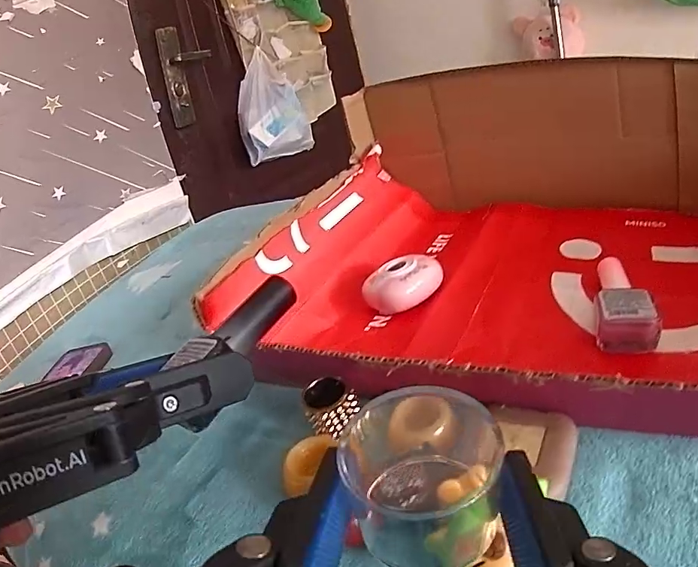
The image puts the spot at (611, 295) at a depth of 22.1 centimetres.
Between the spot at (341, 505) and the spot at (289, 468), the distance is 10.4 centimetres.
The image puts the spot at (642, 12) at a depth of 89.1 centimetres.
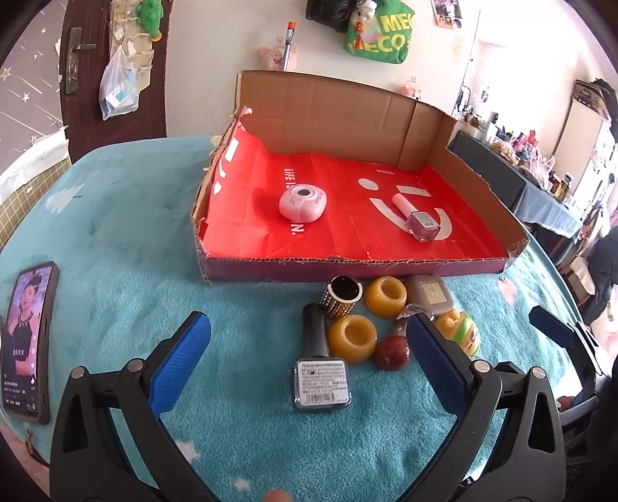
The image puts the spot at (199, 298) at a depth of 16.8 centimetres.
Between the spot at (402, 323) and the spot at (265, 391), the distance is 10.7 centimetres.
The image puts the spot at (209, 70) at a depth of 96.2 centimetres.
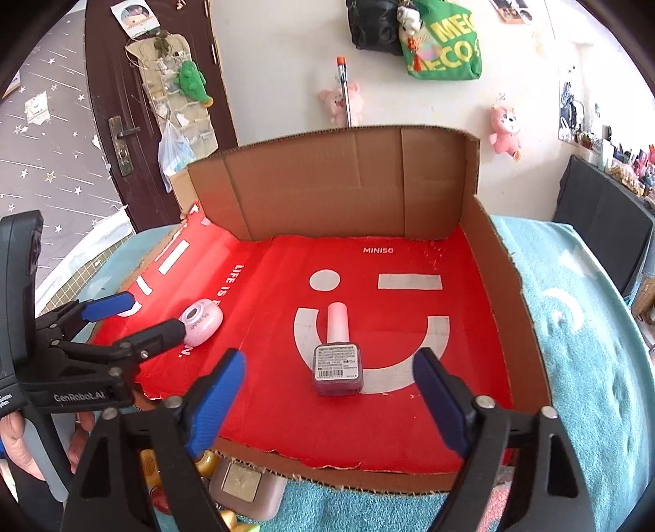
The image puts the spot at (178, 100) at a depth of 74.8 centimetres.
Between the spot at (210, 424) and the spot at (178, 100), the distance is 127.7 centimetres.
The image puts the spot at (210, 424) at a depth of 6.9 centimetres.
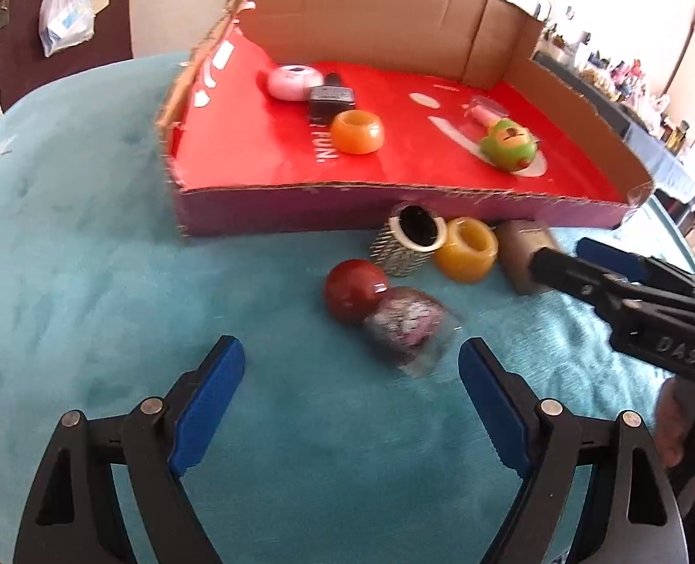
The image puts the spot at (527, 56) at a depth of 27.8 centimetres.
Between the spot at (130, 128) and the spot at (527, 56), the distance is 45.0 centimetres.
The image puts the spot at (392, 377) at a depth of 12.4 centimetres.
